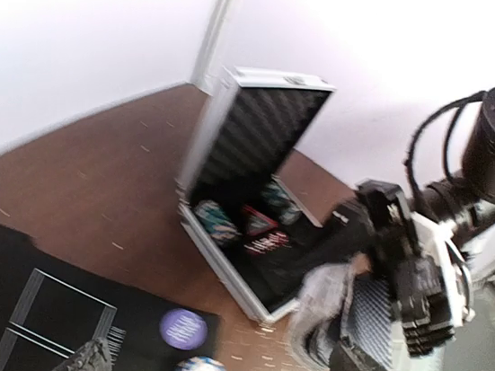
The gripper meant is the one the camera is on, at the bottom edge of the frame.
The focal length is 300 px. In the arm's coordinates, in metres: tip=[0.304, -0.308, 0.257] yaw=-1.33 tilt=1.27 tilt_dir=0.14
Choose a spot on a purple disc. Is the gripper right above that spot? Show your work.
Purple disc: pixel (182, 327)
Spot straight below the gripper: below the image
Offset right in the image ≈ 0.025 m
Offset up in the image ≈ 0.110 m
Image right, in the arm's axes = (cos(yaw), sin(yaw)) = (cos(-1.33), sin(-1.33)) = (0.238, -0.971)
Image up, in the arm's axes = (-sin(yaw), cos(yaw)) = (0.971, 0.238)
Move = offset right · image right + offset up · image up = 0.025 · (0.238, -0.971) + 0.110 · (0.971, 0.238) = (0.113, 0.002) m
Target = tip + move = (0.304, -0.308) + (0.113, 0.002) = (0.417, -0.306) m
Distance to move = √(0.113² + 0.002²) = 0.113 m
Lined up (within 0.02 m)? 0.113 ≥ 0.02, so no
